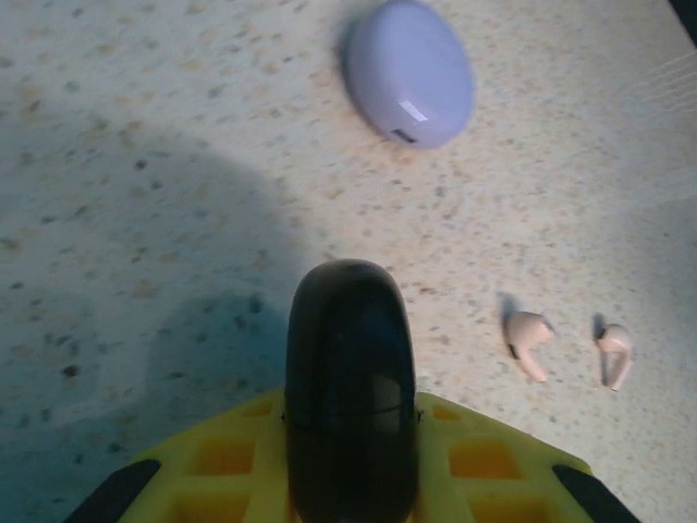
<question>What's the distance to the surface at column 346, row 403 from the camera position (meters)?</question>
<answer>It's roughly 0.063m from the lens.</answer>
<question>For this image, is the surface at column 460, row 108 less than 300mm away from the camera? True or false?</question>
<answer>True.</answer>
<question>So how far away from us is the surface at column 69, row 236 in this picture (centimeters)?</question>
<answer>Around 8.5cm.</answer>
